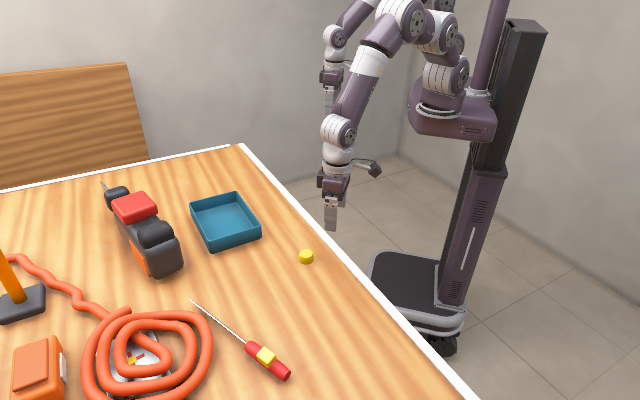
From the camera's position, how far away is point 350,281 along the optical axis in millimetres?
1025

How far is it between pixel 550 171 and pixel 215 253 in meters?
1.996

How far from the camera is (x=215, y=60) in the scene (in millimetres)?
2212

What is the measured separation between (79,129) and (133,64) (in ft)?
1.406

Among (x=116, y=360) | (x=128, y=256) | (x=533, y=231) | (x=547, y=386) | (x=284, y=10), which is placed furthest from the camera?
(x=533, y=231)

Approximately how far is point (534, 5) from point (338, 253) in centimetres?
187.6

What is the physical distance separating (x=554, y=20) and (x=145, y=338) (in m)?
2.315

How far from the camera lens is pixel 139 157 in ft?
7.097

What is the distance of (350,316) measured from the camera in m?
0.929

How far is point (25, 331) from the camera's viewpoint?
870 millimetres

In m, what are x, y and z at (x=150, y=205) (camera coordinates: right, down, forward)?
(-0.452, 0.015, 1.036)

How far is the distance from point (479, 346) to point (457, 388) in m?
1.137

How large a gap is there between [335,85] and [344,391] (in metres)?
0.892

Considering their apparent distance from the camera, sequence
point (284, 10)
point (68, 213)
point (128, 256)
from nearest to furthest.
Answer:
1. point (128, 256)
2. point (68, 213)
3. point (284, 10)

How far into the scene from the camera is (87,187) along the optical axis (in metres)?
1.371

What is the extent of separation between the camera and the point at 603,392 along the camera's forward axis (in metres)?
1.610

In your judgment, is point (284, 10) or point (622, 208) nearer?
point (622, 208)

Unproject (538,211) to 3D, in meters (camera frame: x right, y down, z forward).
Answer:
(1.327, 0.070, 2.357)

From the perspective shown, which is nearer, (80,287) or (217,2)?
(80,287)

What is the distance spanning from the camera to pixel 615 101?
1857 mm

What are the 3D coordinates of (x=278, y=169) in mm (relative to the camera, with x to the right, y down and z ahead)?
(-301, -221, 2814)

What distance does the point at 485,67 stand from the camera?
1.201 meters

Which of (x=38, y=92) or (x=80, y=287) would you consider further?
(x=38, y=92)
